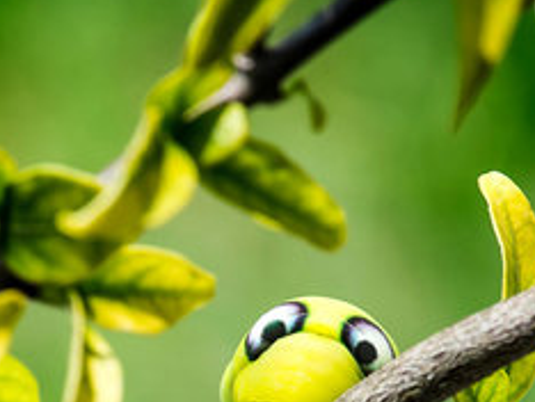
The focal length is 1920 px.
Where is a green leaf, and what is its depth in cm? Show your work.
Position in the image: (515, 261)
Edge pixels: (506, 177), (520, 400)
Size in the image = sqrt((520 - 506)^2 + (400 - 177)^2) = 223 px
Real size: about 1.9 cm
Distance from the camera = focal length * real size / size in the image = 1920 * 1.9 / 223 = 16.4 cm
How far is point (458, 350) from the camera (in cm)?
15.2
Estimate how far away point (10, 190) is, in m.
0.136
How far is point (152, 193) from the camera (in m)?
0.130
